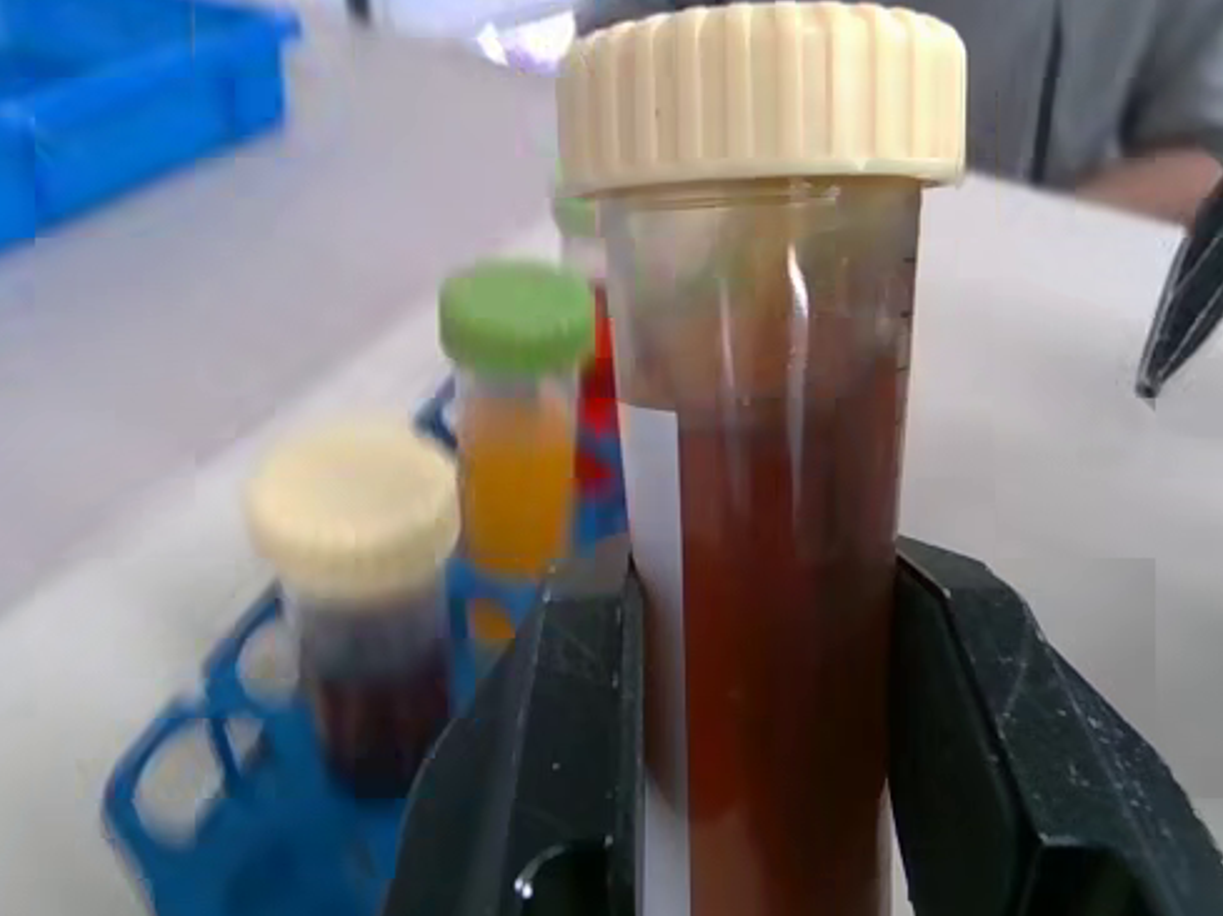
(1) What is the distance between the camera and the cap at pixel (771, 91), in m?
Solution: ~0.069 metres
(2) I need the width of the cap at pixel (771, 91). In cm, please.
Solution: ~1.2 centimetres
